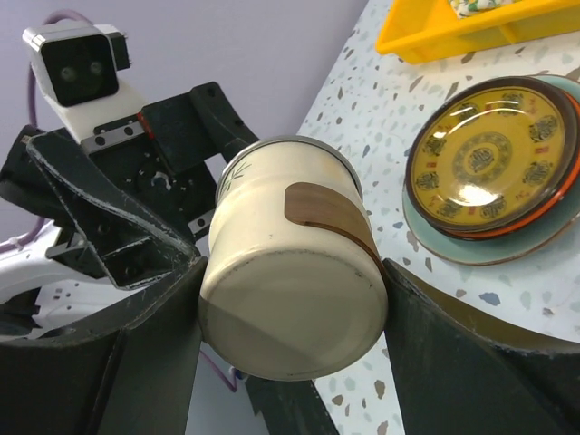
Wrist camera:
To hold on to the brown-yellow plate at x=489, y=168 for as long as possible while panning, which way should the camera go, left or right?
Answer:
right
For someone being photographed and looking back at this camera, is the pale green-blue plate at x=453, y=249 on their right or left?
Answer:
left
